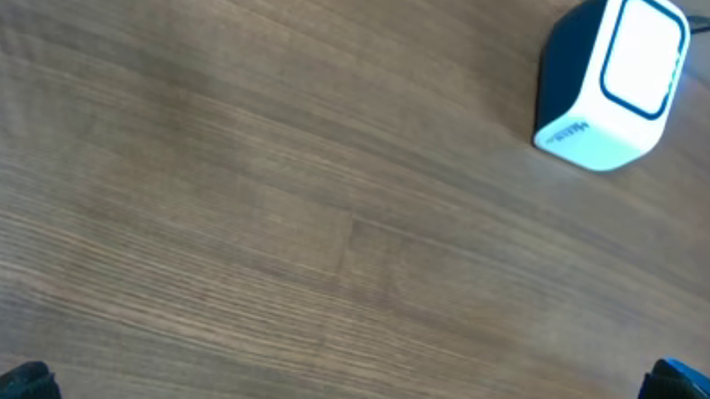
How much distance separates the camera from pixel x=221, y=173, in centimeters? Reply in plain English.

The distance between the lens and pixel x=221, y=173 is 33.9cm.

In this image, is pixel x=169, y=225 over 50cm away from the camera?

No

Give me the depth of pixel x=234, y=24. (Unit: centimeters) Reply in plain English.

The distance between the lens and pixel x=234, y=24 is 36.3cm.

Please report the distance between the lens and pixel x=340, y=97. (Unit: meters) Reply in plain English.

Pixel x=340, y=97 has a depth from the camera of 0.388m.

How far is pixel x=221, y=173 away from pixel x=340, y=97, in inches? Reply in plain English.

The distance from pixel x=221, y=173 to pixel x=340, y=97 is 3.9in.

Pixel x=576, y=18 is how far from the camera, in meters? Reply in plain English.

Looking through the camera, pixel x=576, y=18 is about 0.448m away.

